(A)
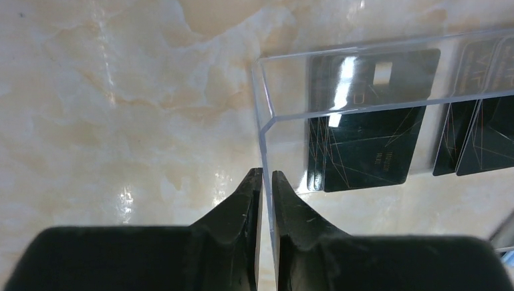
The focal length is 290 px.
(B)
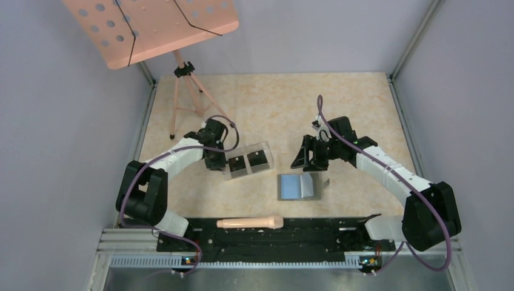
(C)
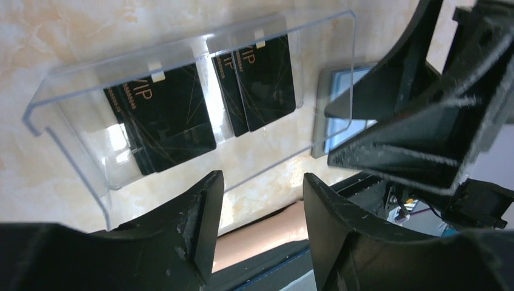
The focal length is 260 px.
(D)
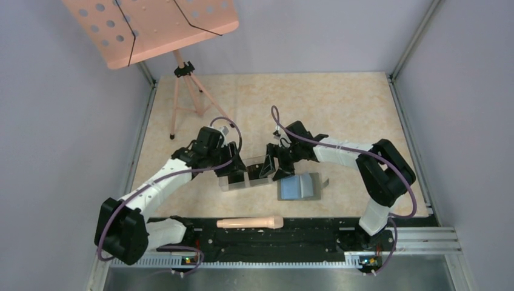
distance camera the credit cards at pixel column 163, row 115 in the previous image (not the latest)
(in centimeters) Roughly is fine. 20 cm
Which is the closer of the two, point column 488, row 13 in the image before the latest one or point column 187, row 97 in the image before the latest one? point column 488, row 13 in the image before the latest one
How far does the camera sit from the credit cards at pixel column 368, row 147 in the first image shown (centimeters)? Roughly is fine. 17 cm
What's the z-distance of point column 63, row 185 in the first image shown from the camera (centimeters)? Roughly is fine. 17 cm
